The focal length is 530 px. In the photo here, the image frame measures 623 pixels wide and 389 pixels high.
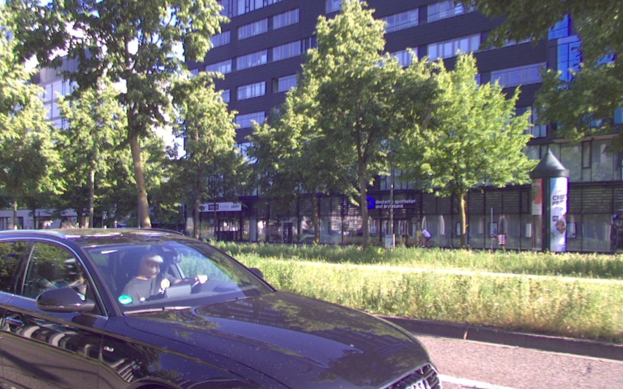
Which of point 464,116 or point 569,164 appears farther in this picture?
point 569,164

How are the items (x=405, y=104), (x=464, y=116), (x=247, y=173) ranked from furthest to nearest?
(x=247, y=173) > (x=464, y=116) > (x=405, y=104)

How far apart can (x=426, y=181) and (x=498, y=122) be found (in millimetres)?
5048

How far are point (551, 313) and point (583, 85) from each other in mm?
11503

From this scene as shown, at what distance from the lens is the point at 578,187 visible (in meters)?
40.7

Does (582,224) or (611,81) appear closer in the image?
(611,81)

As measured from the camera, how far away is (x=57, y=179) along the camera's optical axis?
34.1 meters

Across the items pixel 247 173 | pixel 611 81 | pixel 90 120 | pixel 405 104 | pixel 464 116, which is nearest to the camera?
pixel 611 81

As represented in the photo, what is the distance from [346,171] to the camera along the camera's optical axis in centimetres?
3784

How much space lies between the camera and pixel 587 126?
1755 cm

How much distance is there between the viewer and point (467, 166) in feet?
104

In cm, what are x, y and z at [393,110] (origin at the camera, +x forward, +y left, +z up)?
(2076, -302, 308)

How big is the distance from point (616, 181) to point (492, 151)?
635 inches

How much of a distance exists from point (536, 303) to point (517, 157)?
23233 mm

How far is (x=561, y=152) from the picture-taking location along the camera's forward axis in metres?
41.8

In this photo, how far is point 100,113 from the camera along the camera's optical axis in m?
33.2

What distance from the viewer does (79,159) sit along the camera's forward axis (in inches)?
1244

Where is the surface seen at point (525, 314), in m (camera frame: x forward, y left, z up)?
(6.90, -2.63, -1.46)

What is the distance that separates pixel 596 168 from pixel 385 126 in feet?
86.6

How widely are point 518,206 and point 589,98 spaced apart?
28560 millimetres

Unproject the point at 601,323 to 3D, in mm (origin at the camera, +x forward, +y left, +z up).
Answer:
(6738, -3427, -1510)

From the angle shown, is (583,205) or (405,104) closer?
(405,104)

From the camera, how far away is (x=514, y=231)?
4337cm
